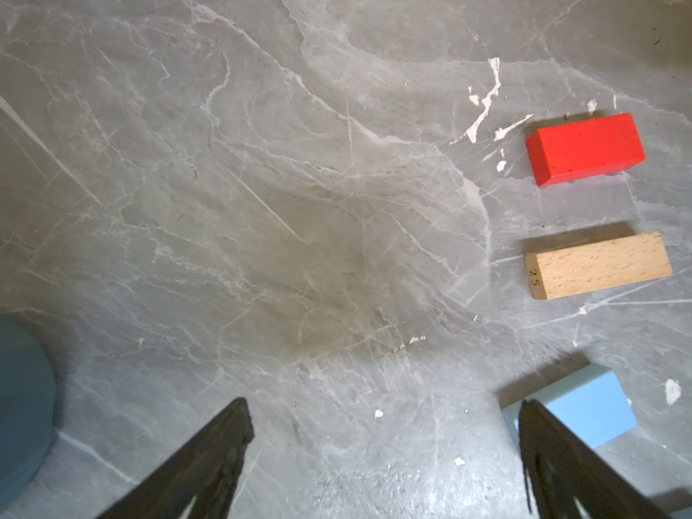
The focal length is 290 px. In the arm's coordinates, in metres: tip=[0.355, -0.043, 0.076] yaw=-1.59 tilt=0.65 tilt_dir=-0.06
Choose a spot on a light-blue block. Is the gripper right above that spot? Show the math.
Light-blue block: pixel (584, 398)
Where the gripper would land: (376, 373)
Gap right in the image ~ 0.106 m
Gap up in the image ~ -0.010 m
Image right, in the arm's axes = (cos(yaw), sin(yaw)) = (cos(-1.59), sin(-1.59)) = (-0.019, -1.000)
Image up, in the arm's axes = (-sin(yaw), cos(yaw)) = (1.000, -0.019)
Move = gap right * image right + gap up * image up = 0.106 * (-0.019, -1.000) + (-0.010) * (1.000, -0.019) = (-0.012, -0.106) m
Goal = tip + move = (0.355, -0.043) + (-0.012, -0.106) = (0.343, -0.149) m
Distance to move = sqrt((-0.012)**2 + (-0.106)**2) = 0.107 m
Lined up (within 0.02 m)? 0.107 >= 0.02, so no
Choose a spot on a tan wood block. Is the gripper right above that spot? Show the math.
Tan wood block: pixel (581, 269)
Where the gripper would land: (376, 373)
Gap right in the image ~ 0.113 m
Gap up in the image ~ 0.052 m
Image right, in the arm's axes = (cos(yaw), sin(yaw)) = (cos(-1.59), sin(-1.59)) = (-0.019, -1.000)
Image up, in the arm's axes = (-sin(yaw), cos(yaw)) = (1.000, -0.019)
Move = gap right * image right + gap up * image up = 0.113 * (-0.019, -1.000) + 0.052 * (1.000, -0.019) = (0.050, -0.114) m
Goal = tip + move = (0.355, -0.043) + (0.050, -0.114) = (0.405, -0.157) m
Distance to move = sqrt(0.050**2 + (-0.114)**2) = 0.124 m
Lined up (within 0.02 m)? 0.124 >= 0.02, so no
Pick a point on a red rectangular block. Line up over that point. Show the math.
Red rectangular block: pixel (590, 148)
Where the gripper would land: (376, 373)
Gap right in the image ~ 0.126 m
Gap up in the image ~ 0.119 m
Image right, in the arm's axes = (cos(yaw), sin(yaw)) = (cos(-1.59), sin(-1.59)) = (-0.019, -1.000)
Image up, in the arm's axes = (-sin(yaw), cos(yaw)) = (1.000, -0.019)
Move = gap right * image right + gap up * image up = 0.126 * (-0.019, -1.000) + 0.119 * (1.000, -0.019) = (0.117, -0.128) m
Goal = tip + move = (0.355, -0.043) + (0.117, -0.128) = (0.472, -0.171) m
Distance to move = sqrt(0.117**2 + (-0.128)**2) = 0.173 m
Lined up already (within 0.02 m)? 0.173 >= 0.02, so no
